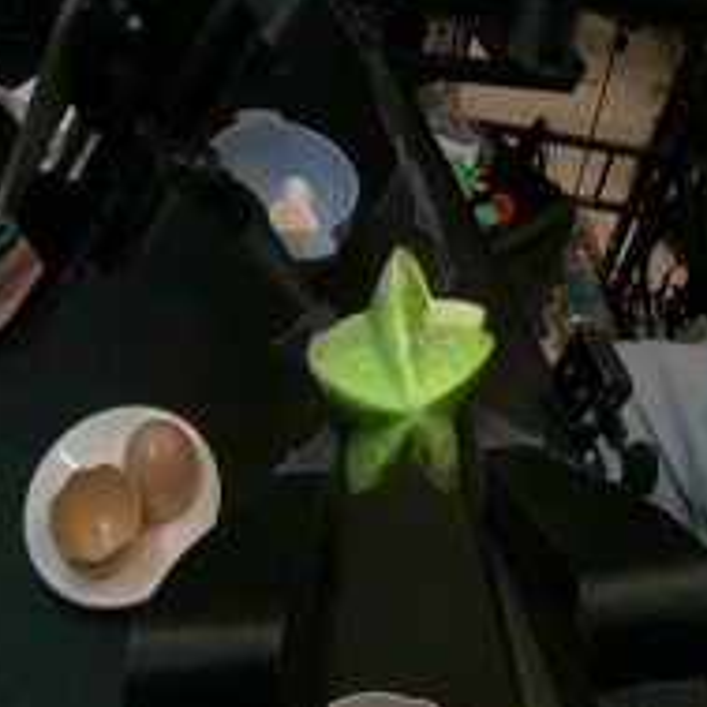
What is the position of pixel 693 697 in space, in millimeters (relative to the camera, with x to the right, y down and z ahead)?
(42, 32, 69)

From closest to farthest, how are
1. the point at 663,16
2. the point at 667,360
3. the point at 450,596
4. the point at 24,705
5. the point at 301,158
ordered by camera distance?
1. the point at 24,705
2. the point at 450,596
3. the point at 301,158
4. the point at 667,360
5. the point at 663,16

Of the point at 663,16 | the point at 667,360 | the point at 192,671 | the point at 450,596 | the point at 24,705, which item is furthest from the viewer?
the point at 663,16

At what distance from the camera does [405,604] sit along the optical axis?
337 mm

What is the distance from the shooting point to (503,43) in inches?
29.86

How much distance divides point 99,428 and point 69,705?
0.118 meters

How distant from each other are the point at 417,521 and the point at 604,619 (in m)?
0.303

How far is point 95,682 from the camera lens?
0.287 meters

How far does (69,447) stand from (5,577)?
0.060 metres

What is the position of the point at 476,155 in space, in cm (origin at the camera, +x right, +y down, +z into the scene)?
(21.3, -25.6, 99.6)

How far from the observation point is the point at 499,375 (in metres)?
0.453

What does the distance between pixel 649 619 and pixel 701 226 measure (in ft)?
5.725

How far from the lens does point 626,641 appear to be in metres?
0.070

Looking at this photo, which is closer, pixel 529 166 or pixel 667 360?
pixel 667 360

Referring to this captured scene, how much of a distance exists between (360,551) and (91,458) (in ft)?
0.527

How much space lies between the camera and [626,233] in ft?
5.849

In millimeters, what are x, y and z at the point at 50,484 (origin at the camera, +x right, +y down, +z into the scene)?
(-164, 53, 327)

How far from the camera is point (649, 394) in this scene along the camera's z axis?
711 millimetres

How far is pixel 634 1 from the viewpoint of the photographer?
97.3cm

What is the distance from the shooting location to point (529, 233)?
928 mm

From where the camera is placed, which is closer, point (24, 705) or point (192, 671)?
point (192, 671)

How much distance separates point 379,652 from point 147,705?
0.267 m

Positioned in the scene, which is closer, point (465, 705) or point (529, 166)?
point (465, 705)
